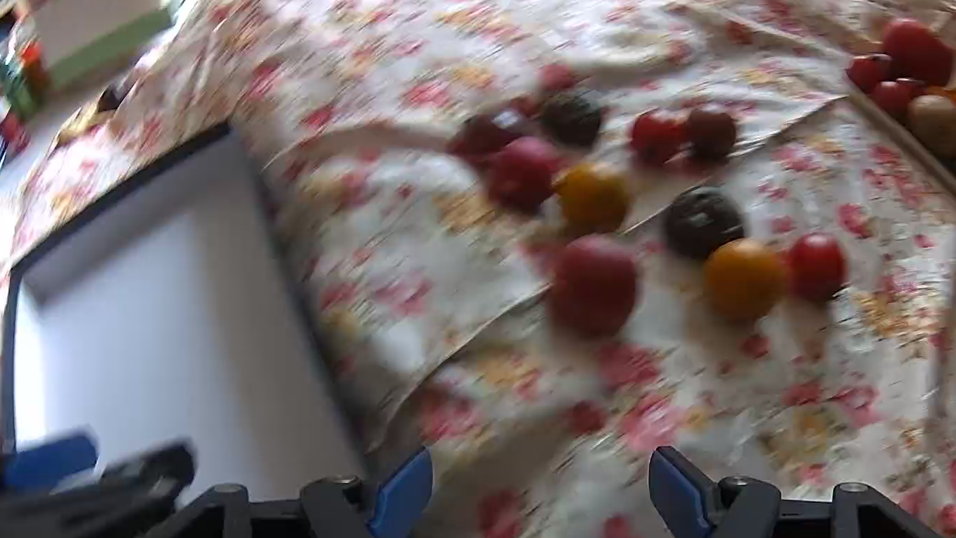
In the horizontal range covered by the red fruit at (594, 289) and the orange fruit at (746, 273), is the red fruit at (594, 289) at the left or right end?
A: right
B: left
B: left
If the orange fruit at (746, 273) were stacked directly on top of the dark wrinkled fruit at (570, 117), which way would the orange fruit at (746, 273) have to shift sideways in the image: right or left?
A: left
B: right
A: left
